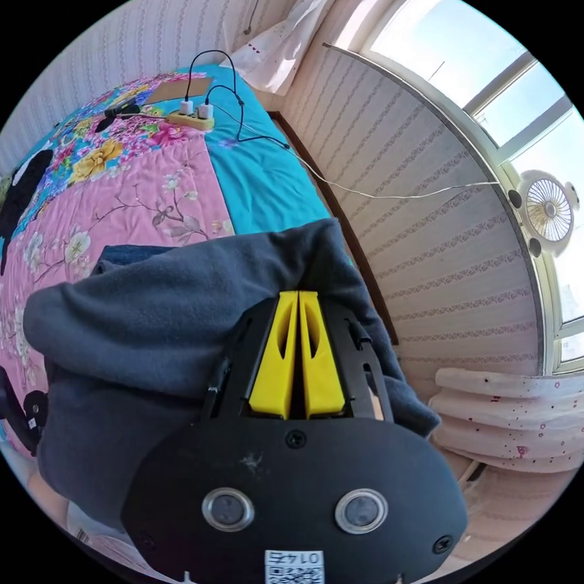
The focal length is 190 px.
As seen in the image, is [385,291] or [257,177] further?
[385,291]

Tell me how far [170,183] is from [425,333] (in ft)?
3.765

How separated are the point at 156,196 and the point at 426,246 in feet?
3.080

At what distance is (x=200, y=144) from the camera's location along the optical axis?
15.66 inches

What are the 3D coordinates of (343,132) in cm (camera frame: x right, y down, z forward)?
(27.8, -87.1, 76.9)

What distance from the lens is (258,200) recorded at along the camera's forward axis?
15.91 inches

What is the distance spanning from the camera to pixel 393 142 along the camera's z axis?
0.571 meters

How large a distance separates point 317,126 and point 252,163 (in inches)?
35.88

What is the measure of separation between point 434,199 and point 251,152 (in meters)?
0.671

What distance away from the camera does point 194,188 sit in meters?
0.366

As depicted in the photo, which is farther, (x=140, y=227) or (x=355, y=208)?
(x=355, y=208)

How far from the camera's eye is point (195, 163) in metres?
0.381

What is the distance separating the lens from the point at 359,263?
1.055m

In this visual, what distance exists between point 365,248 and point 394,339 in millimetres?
573

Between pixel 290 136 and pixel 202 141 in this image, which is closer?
pixel 202 141

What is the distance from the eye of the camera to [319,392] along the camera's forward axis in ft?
0.202

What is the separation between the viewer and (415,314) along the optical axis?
801 millimetres

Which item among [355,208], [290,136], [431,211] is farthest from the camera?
[290,136]

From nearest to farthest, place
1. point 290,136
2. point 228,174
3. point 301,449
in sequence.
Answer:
1. point 301,449
2. point 228,174
3. point 290,136

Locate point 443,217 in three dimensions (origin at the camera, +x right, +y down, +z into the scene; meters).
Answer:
(0.573, -0.285, 0.532)

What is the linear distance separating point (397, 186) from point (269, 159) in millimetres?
580

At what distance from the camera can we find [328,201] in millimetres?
1114

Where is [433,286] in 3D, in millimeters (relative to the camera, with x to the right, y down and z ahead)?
(615, -24, 672)
